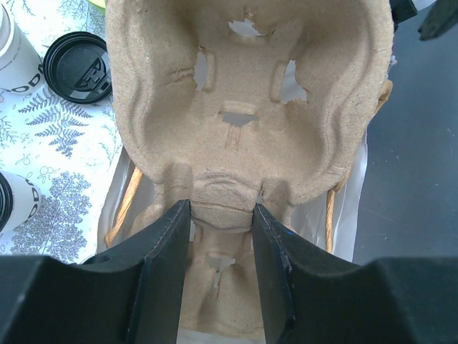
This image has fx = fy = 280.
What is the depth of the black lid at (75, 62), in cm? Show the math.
True span ~ 9.2 cm
Opposite edges: (71, 33), (81, 103)
Span in pixels = sqrt((81 - 71)**2 + (103 - 33)**2) = 71 px
Distance = focal length * true span / span in pixels = 280 * 9.2 / 71 = 36.3 cm
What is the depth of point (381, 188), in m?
0.467
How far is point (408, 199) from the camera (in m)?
0.477
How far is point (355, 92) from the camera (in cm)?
10.4
